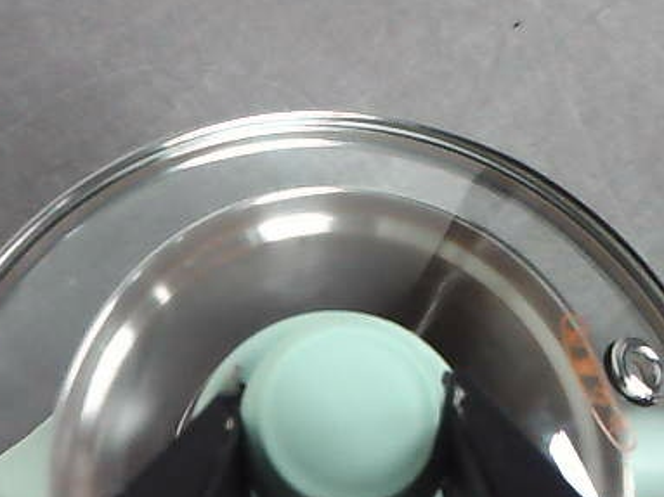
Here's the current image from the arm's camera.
pixel [425, 163] depth (from camera) = 7.4 inches
pixel [229, 350] ↔ pixel [345, 44] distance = 13.1 inches
distance from camera to pixel [267, 473] = 4.2 inches
farther from viewpoint pixel [595, 170] vs pixel [229, 350] = pixel [595, 170]
pixel [345, 44] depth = 18.4 inches
pixel [25, 6] depth estimate = 18.4 inches
